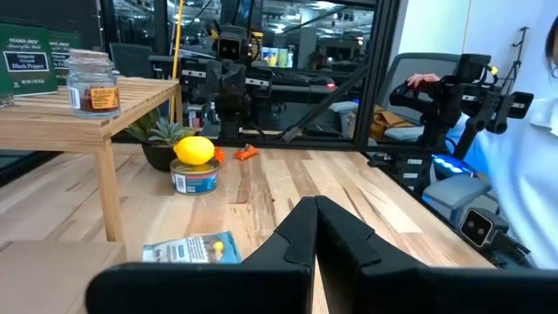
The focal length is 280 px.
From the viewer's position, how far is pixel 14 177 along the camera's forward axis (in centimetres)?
49.2

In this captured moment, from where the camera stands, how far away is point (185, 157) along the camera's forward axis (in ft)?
1.615

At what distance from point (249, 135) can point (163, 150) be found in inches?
11.00

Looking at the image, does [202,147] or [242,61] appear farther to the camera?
[242,61]

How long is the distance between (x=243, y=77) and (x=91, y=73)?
1.094 ft

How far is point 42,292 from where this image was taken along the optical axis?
0.219m

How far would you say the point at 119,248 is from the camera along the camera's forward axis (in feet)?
0.912

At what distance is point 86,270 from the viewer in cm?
24.5

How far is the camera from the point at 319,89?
1.124 meters

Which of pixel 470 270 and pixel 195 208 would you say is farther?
pixel 195 208

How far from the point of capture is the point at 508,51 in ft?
10.200

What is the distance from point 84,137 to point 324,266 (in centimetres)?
27.1

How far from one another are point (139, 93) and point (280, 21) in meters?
3.479

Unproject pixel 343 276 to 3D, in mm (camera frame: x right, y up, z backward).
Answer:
(15, -28, -67)

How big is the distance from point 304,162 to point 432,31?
3121 mm

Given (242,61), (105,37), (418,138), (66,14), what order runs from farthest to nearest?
(105,37), (66,14), (418,138), (242,61)

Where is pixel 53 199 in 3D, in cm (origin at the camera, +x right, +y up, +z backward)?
(-36.3, -6.2, -44.5)

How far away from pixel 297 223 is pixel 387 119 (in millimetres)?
1460

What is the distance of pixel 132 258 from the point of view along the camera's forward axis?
0.337 m

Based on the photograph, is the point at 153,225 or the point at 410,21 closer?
the point at 153,225

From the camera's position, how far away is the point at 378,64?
0.718 meters

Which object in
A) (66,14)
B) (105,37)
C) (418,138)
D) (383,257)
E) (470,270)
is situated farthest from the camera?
(105,37)

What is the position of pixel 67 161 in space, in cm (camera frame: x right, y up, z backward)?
(-44.2, -0.3, -57.8)
